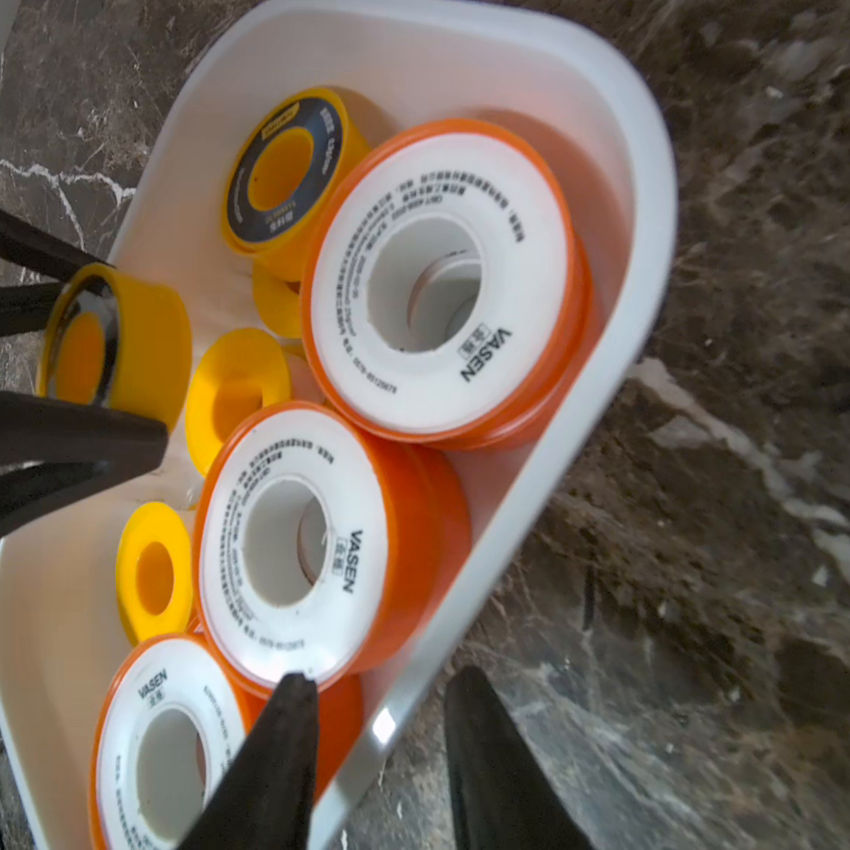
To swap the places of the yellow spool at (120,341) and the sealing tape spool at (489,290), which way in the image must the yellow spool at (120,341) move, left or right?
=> right
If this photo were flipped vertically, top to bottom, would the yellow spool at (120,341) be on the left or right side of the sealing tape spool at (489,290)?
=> left
